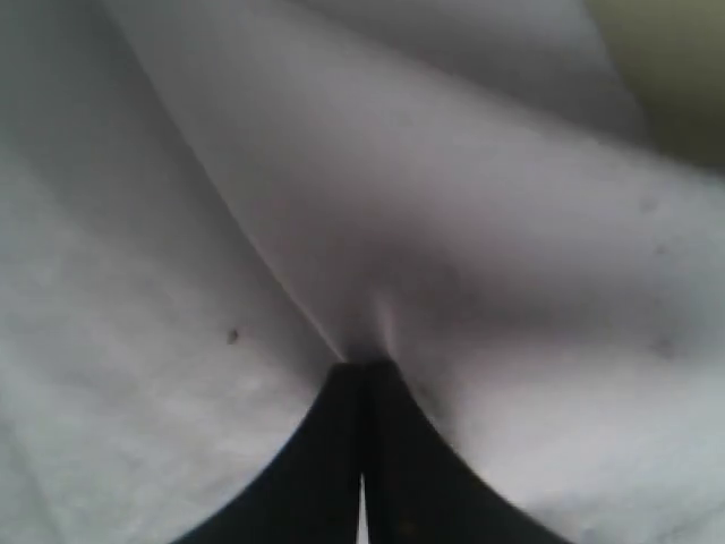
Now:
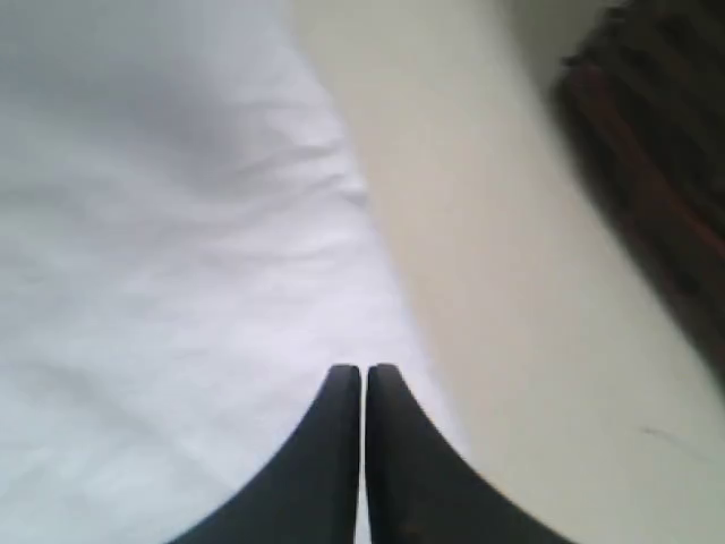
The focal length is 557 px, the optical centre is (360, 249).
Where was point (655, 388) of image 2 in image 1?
out of view
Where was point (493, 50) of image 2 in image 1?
out of view
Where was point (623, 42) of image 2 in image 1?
out of view
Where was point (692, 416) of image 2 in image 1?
out of view
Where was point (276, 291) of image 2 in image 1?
out of view
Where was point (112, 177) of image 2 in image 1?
out of view
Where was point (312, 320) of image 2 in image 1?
out of view
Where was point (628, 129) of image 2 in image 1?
out of view
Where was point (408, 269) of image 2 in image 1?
out of view
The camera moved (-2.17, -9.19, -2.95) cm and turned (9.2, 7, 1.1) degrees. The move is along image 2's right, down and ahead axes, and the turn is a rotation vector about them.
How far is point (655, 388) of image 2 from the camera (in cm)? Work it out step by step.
Match in image 1: out of view, so can't triangulate
Estimated depth ≈ 19.6 cm
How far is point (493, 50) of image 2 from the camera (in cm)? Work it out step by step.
Match in image 1: out of view, so can't triangulate
Estimated depth ≈ 22.6 cm
